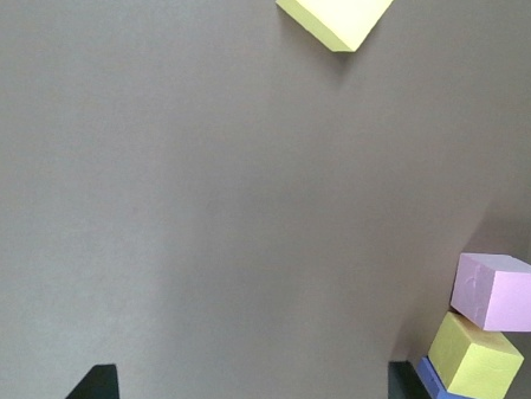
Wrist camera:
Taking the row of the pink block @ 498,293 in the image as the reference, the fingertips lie below it.
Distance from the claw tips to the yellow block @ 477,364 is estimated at 0.361 m.
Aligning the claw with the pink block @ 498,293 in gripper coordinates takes 0.213 m to the right and 0.056 m down.
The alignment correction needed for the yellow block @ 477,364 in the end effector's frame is 0.203 m to the right and 0.133 m down.
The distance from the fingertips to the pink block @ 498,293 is 0.337 m.
